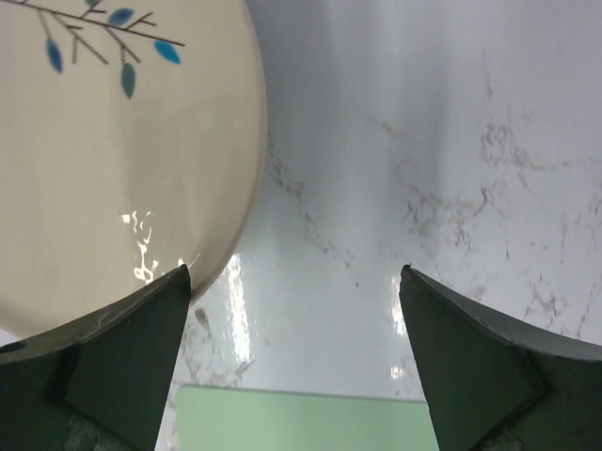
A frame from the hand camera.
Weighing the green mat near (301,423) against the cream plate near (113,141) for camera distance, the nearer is the cream plate.
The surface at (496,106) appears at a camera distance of seven inches.
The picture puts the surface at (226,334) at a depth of nine inches.
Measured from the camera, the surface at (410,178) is seven inches away.
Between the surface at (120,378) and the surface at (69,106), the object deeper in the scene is the surface at (69,106).
